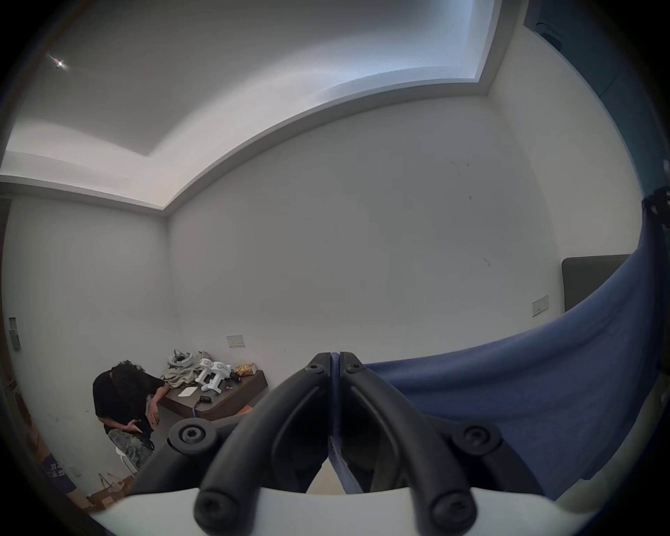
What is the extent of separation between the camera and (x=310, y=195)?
3.948 ft

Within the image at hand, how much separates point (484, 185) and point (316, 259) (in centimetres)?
116.9

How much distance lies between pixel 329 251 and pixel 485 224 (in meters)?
0.97

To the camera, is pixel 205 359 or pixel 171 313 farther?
pixel 171 313

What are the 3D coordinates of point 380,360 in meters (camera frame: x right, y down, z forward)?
(0.270, 0.553, 1.093)

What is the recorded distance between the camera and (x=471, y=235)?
37.99 inches

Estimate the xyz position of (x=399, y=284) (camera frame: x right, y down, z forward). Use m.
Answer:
(0.357, 0.089, 1.073)

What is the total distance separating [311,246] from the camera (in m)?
1.20

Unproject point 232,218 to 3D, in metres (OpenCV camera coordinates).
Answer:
(-0.791, -0.386, 1.361)

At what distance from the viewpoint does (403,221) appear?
106.7 centimetres

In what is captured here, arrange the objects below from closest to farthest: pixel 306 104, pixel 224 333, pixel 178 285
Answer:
1. pixel 306 104
2. pixel 224 333
3. pixel 178 285

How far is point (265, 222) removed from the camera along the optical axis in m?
1.28

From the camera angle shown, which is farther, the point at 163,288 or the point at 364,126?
the point at 163,288

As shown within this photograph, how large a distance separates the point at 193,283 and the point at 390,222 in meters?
1.69

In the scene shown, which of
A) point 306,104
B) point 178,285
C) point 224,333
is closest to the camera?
point 306,104

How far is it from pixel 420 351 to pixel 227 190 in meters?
1.82

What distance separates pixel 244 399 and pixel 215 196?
1.59m

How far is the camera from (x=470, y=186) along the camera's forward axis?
959 mm

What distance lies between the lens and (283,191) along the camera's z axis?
4.106 ft

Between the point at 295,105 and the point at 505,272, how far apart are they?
5.954 ft

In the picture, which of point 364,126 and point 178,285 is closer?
point 364,126

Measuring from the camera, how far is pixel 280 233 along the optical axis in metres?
1.25

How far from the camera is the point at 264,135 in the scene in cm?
114.3
